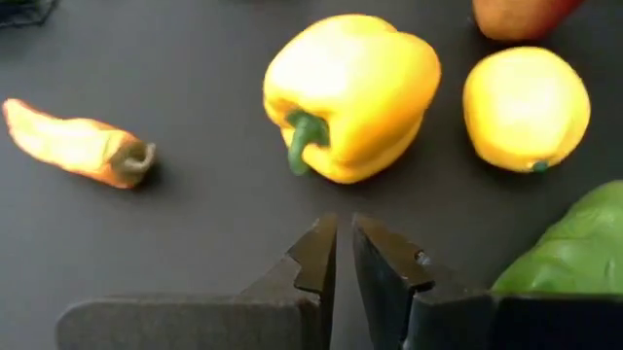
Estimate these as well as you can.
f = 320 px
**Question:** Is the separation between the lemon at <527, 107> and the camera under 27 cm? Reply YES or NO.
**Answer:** YES.

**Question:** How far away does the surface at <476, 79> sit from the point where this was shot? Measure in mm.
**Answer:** It's about 170 mm away.

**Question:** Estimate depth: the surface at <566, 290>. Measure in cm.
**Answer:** It's about 11.0 cm away.

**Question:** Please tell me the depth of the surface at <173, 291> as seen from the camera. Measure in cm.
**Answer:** It's roughly 16.7 cm from the lens.

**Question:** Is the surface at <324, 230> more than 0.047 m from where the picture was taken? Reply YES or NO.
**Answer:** YES.

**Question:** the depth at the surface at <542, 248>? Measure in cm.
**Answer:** Approximately 12.6 cm.

